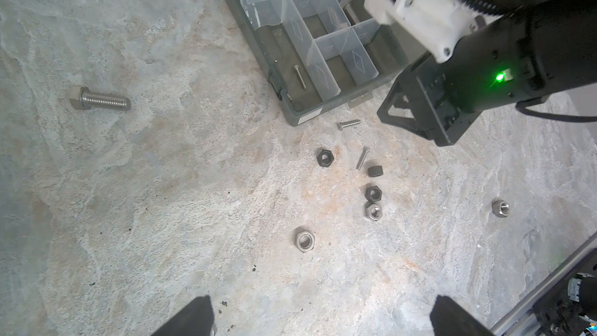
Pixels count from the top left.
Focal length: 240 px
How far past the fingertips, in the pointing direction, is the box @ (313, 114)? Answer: About 25.2 cm.
